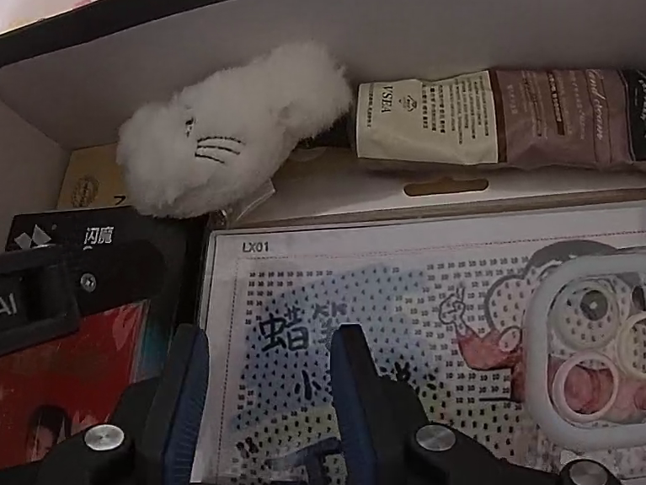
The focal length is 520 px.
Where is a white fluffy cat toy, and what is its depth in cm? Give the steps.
Pixel: (192, 154)
Edge pixels: (127, 184), (346, 81)
Apparent span = √((346 − 127)² + (184 − 81)²) = 242 px
Physical span ≈ 8.4 cm
Distance = focal length × physical span / apparent span = 520 × 8.4 / 242 = 18.0 cm
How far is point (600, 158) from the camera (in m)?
0.142
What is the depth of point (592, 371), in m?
0.109
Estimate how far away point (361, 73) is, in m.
0.176
